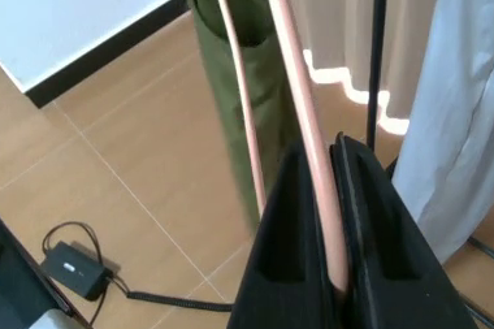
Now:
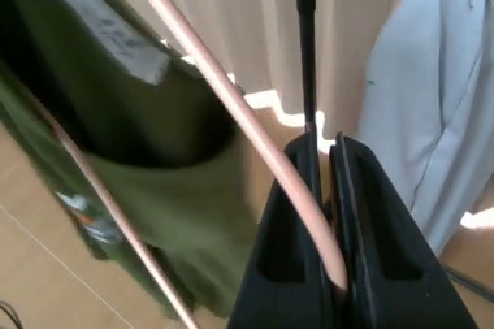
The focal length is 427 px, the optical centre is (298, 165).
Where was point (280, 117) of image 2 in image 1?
[348, 93]
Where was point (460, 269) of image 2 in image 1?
out of view
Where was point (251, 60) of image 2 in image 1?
[327, 34]
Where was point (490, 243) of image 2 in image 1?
out of view
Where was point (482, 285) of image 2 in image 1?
out of view
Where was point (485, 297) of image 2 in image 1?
out of view
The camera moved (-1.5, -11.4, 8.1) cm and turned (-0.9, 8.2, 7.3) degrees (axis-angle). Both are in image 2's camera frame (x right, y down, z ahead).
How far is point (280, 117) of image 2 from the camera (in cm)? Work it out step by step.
In image 1: (348, 93)
Lens distortion: small
Without the rotation = (348, 93) rotated by (0.9, -8.2, -7.3) degrees = (277, 85)
Shift in y = 85 - 117 = -32 px
Pixels from centre = 85 - 165 = -80 px
Depth = (focal length · move down - pixels from centre · move ahead) / shift = (427 · (-11.4) - (-80) · 8.1) / (-32) = (-4867.8 - (-648)) / (-32) = -4219.8 / (-32) = 131.9 cm
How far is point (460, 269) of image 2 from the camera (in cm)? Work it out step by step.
In image 1: out of view, so can't triangulate
Depth ≈ 106.4 cm
